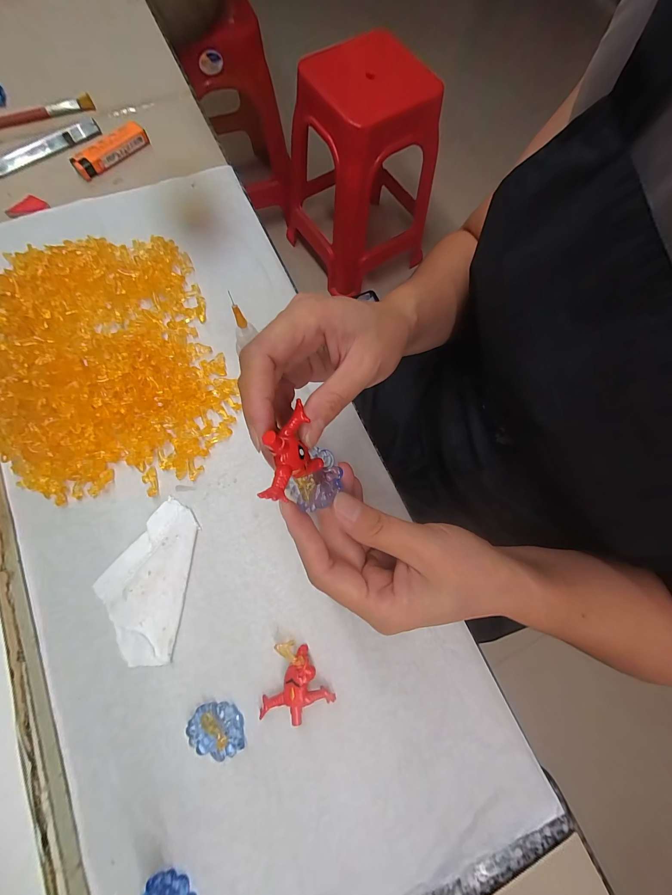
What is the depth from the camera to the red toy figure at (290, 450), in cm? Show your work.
Opposite edges: (300, 399), (261, 498)
True span across the line of sight: about 4.7 cm
Span in the image = sqrt((300 - 261)^2 + (498 - 399)^2) = 106 px
Focal length: about 320 px
Depth = focal length * true span / span in the image = 320 * 4.7 / 106 = 14.2 cm
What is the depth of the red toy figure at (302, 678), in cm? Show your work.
Opposite edges: (294, 641), (294, 726)
True span across the line of sight: about 5.7 cm
Span in the image = 726 - 641 = 85 px
Depth = focal length * true span / span in the image = 320 * 5.7 / 85 = 21.5 cm
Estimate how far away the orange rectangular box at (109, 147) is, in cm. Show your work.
Opposite edges: (76, 172), (144, 129)
True span across the line of sight: about 8.2 cm
Span in the image = sqrt((144 - 76)^2 + (172 - 129)^2) = 80 px
Depth = focal length * true span / span in the image = 320 * 8.2 / 80 = 32.8 cm
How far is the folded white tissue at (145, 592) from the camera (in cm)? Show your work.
Opposite edges: (169, 497), (134, 667)
True span across the line of sight: about 12.6 cm
Span in the image = sqrt((169 - 134)^2 + (667 - 497)^2) = 174 px
Depth = focal length * true span / span in the image = 320 * 12.6 / 174 = 23.2 cm
